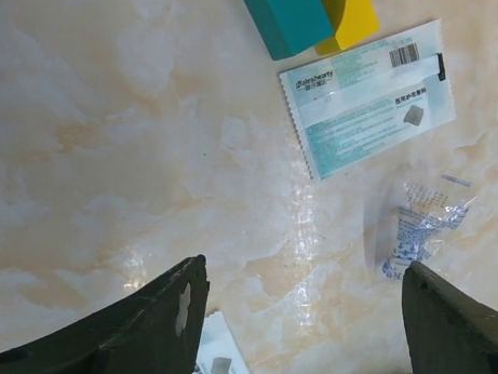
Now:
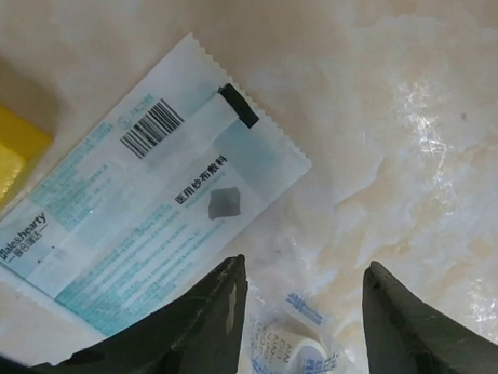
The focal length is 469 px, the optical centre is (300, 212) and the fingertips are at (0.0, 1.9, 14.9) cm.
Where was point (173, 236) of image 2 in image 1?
[384, 121]
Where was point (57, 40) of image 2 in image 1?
out of view
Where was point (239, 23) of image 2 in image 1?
[456, 27]
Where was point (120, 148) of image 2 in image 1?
[387, 56]
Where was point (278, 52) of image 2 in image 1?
[464, 50]
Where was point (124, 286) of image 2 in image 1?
[345, 139]
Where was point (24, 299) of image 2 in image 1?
[289, 120]
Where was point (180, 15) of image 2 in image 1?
[434, 9]
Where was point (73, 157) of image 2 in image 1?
[363, 49]
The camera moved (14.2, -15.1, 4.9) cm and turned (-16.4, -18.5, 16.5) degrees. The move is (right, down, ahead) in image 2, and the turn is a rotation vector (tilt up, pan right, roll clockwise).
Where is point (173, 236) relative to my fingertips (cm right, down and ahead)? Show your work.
Match in image 1: (384, 121)
Lens distortion: small
Corrected for the turn = (384, 121) rotated by (16.4, 18.5, -16.5) degrees = (516, -103)
Shift in x = 516 - 173 = 343 px
Pixels from centre = 516 - 300 = 216 px
Depth = (focal length * move right - pixels from centre * move ahead) / shift = (469 * 14.2 - 216 * 4.9) / 343 = (6659.8 - 1058.4) / 343 = 5601.4 / 343 = 16.3 cm
Right of the camera = (x - centre x) * depth / focal length = (173 - 300) * 16.3 / 469 = -4.4 cm
Down from the camera = (y - centre y) * depth / focal length = (236 - 212) * 16.3 / 469 = 0.8 cm
Offset = (right, down, depth) - fingertips = (-4.4, 0.8, 16.3) - (0.0, 1.9, 14.9) = (-4.4, -1.1, 1.4) cm
Between the fingers? no
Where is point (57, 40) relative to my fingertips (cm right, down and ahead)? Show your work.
Match in image 1: out of view, so can't triangulate
Estimated depth ≈ 13.7 cm
Right of the camera = (x - centre x) * depth / focal length = (57 - 300) * 13.7 / 469 = -7.1 cm
Down from the camera = (y - centre y) * depth / focal length = (40 - 212) * 13.7 / 469 = -5.0 cm
Offset = (right, down, depth) - fingertips = (-7.1, -5.0, 13.7) - (0.0, 1.9, 14.9) = (-7.1, -6.9, -1.2) cm
Between the fingers? no
